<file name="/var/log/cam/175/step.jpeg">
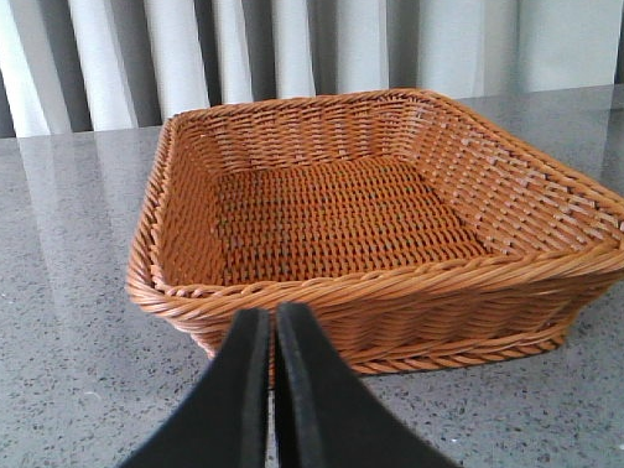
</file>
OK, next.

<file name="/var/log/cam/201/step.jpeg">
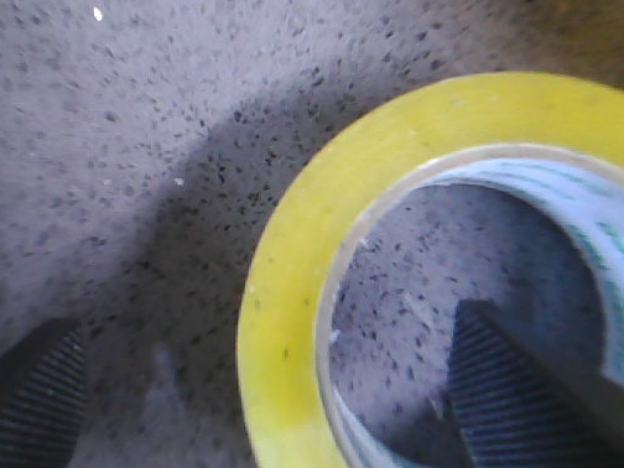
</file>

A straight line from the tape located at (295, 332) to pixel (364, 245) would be 2.5 inches long.
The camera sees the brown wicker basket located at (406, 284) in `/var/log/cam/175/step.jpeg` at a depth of 9.6 inches.
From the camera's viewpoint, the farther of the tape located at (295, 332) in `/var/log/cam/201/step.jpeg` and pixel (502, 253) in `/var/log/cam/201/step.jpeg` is pixel (502, 253) in `/var/log/cam/201/step.jpeg`.
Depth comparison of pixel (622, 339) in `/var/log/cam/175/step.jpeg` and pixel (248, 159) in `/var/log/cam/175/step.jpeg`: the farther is pixel (248, 159) in `/var/log/cam/175/step.jpeg`.
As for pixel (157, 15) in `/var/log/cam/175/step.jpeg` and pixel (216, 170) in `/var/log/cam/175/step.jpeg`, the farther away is pixel (157, 15) in `/var/log/cam/175/step.jpeg`.
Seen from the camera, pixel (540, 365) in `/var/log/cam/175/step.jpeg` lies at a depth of 11.9 inches.
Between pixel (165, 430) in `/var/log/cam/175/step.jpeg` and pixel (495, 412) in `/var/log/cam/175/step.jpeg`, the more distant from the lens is pixel (495, 412) in `/var/log/cam/175/step.jpeg`.
